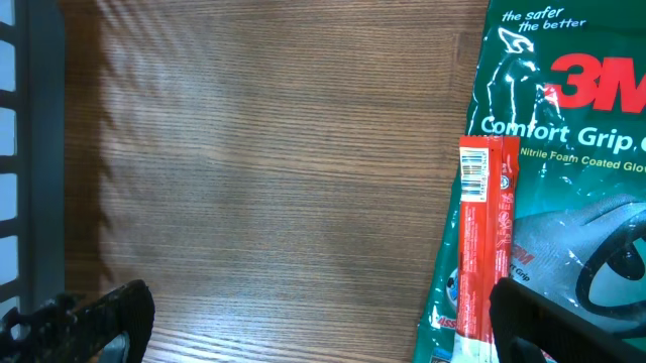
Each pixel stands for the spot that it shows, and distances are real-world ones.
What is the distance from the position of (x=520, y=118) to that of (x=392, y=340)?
0.16 metres

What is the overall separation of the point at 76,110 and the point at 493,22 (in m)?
0.29

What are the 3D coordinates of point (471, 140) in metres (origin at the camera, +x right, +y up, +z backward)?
(0.089, 0.025, -0.196)

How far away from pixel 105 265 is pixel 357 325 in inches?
7.41

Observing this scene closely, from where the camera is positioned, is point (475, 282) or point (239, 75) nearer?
point (475, 282)

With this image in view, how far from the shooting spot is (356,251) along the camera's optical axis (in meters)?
0.22

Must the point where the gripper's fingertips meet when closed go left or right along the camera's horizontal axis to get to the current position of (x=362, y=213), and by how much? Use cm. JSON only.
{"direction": "right", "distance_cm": 2.7}

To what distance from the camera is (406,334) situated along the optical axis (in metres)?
0.22

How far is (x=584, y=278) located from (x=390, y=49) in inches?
6.95

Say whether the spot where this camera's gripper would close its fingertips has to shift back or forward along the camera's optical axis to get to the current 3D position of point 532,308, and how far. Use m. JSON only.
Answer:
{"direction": "back", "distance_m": 0.018}

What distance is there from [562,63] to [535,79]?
15mm

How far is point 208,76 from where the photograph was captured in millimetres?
224

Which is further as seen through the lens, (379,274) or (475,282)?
(379,274)

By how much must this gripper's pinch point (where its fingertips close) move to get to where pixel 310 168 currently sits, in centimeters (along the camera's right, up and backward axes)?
(-0.8, 4.3, -12.6)

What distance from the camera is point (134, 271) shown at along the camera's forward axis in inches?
9.34

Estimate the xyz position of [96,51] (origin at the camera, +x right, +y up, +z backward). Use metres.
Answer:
(-0.162, 0.093, -0.231)

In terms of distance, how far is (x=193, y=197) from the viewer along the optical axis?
230 millimetres

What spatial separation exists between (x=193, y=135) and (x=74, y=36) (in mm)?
114

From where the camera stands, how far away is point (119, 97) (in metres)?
0.23

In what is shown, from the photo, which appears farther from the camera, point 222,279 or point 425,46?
point 222,279

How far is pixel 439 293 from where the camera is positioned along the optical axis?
21.1 cm

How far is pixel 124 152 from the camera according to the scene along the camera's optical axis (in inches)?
9.16

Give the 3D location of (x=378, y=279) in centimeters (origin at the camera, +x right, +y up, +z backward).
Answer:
(3.7, -6.6, -22.1)

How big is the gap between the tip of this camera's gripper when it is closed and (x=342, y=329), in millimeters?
148

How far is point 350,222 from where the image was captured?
0.22 metres
